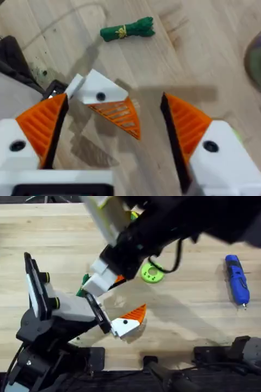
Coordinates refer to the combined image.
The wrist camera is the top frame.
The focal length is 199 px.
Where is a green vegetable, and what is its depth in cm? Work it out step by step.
Position in the image: (128, 29)
Edge pixels: (100, 32), (153, 26)
Apparent span = √((153 - 100)² + (32 - 26)²) = 53 px
Real span ≈ 9.9 cm
Distance from the camera = focal length × real span / apparent span = 199 × 9.9 / 53 = 37.2 cm
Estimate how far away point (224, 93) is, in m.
0.37
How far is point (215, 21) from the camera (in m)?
0.36
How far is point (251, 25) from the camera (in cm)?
35.4
